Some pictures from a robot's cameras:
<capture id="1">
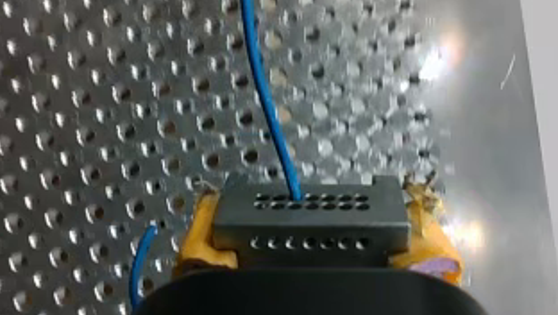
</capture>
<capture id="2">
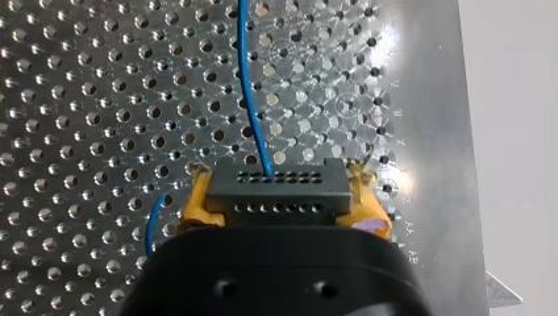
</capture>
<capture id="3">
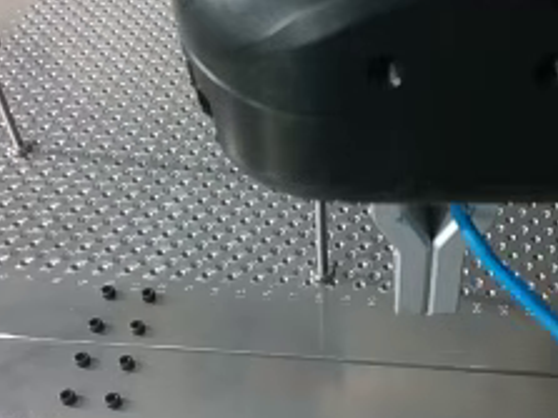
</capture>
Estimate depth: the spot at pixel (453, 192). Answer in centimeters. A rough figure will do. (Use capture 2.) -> 27 cm
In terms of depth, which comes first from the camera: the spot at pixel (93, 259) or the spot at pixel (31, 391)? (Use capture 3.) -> the spot at pixel (31, 391)
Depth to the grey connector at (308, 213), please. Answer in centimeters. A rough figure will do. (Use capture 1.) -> 12 cm
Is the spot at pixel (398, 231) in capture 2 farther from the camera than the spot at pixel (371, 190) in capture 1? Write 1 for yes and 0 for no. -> 1
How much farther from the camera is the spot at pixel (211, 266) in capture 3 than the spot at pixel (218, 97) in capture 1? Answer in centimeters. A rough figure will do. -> 32 cm
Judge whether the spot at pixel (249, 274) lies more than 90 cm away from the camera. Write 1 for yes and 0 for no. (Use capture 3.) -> 0
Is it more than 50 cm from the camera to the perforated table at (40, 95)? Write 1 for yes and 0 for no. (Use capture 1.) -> 0
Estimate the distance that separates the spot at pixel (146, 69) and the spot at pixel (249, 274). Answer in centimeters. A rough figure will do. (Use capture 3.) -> 30 cm
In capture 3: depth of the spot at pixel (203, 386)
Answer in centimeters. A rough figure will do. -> 53 cm
